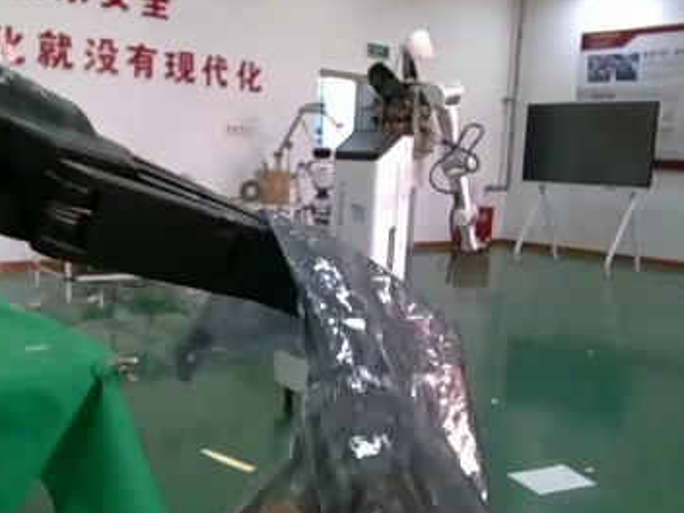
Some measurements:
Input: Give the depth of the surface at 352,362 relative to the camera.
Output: around 0.5 ft
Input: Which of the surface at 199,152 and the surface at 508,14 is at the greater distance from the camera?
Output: the surface at 508,14
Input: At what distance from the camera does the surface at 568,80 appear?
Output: around 24.8 ft
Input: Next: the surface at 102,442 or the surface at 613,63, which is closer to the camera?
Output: the surface at 102,442
